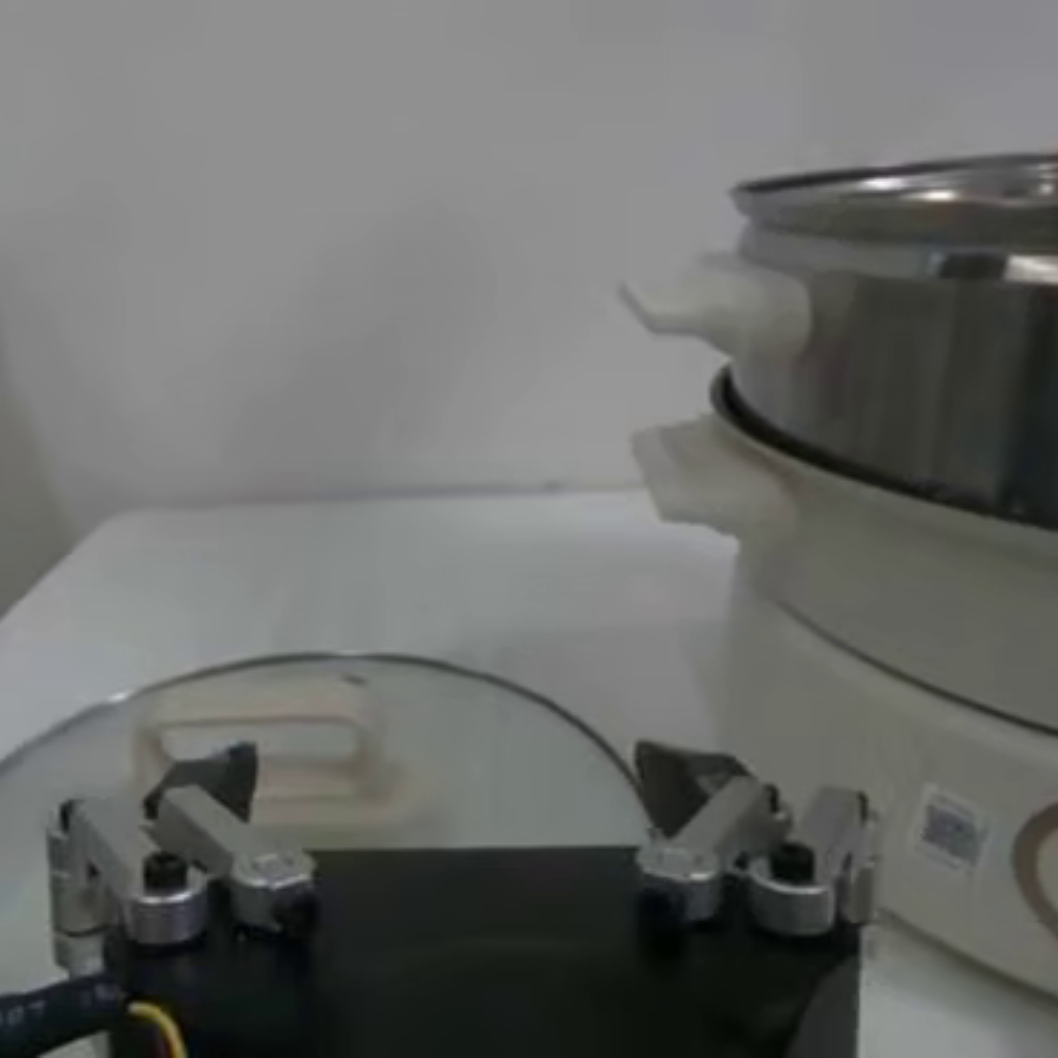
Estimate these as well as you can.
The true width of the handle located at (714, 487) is 3.4 cm.
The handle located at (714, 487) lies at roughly 30.6 cm from the camera.
